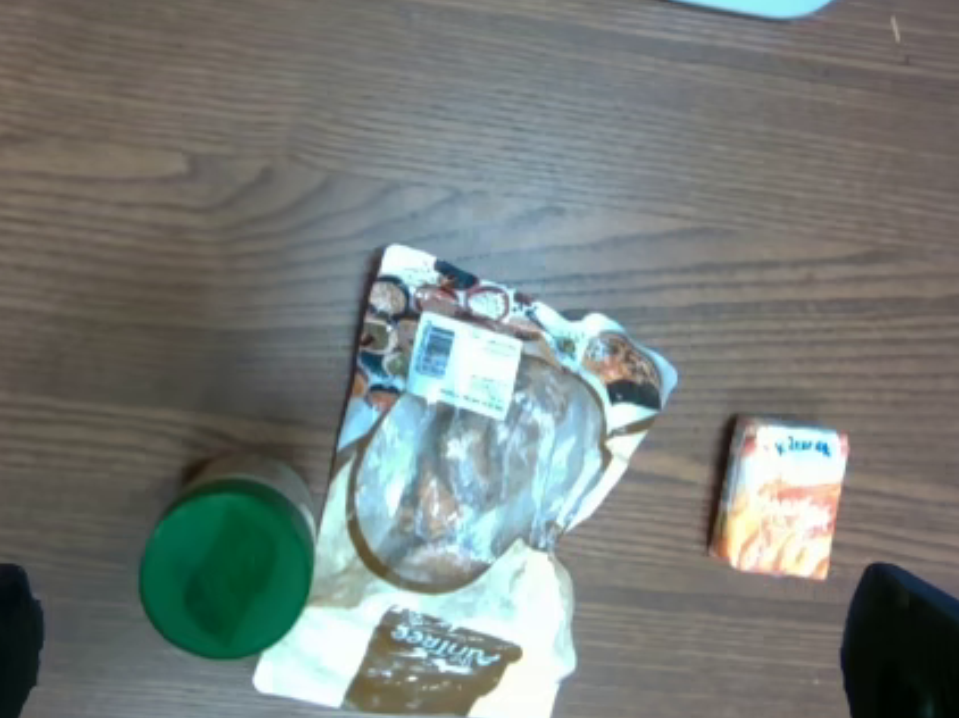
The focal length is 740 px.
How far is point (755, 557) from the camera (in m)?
0.367
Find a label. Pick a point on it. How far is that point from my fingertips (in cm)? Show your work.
Where the fingertips would meet: pixel (396, 610), depth ≈ 9.5 cm
Label: pixel (469, 357), depth ≈ 34.0 cm
Ahead = object depth − fingertip depth = 34.0 − 9.5 = 24.5 cm
Right of the fingertips ≈ 3.1 cm
Down from the fingertips ≈ -3.0 cm
Straight-line distance = √(ahead² + right² + down²) = √(24.5² + 3.1² + (-3.0)²) = 24.9 cm
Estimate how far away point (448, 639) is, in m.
0.344
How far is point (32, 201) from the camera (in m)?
0.347
